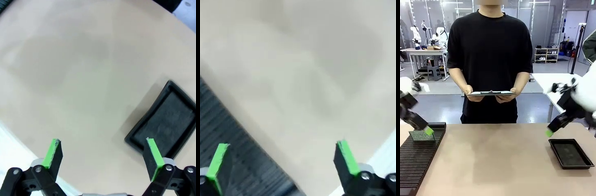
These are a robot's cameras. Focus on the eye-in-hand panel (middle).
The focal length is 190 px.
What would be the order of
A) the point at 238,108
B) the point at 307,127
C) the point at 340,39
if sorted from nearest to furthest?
the point at 238,108 → the point at 307,127 → the point at 340,39

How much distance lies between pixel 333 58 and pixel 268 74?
142mm

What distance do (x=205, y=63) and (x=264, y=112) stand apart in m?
0.155

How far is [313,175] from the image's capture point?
1.191 feet

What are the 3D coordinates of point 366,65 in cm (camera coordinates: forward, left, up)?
(40.6, -15.9, 7.5)

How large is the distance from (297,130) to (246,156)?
110 mm

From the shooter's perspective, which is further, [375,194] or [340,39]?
[340,39]

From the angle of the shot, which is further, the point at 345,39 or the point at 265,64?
the point at 345,39

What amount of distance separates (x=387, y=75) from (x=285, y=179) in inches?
12.97

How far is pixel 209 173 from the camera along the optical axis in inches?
3.83

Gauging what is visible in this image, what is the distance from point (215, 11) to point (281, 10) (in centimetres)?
14.5

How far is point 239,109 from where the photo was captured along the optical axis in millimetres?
342

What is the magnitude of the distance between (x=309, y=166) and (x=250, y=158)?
12.4 cm

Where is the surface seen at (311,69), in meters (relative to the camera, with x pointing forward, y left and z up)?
(0.378, -0.029, 0.058)

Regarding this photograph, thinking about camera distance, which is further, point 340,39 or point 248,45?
point 340,39

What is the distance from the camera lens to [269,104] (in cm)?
35.5

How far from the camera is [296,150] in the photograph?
359 millimetres

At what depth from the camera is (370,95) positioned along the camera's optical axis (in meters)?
0.403

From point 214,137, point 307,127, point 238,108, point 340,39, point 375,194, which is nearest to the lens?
point 375,194

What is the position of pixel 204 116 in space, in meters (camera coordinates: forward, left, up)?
(0.306, 0.169, -0.035)

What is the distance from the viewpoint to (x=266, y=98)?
0.355m

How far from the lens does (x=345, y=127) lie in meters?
0.384

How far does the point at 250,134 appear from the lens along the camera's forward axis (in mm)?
342
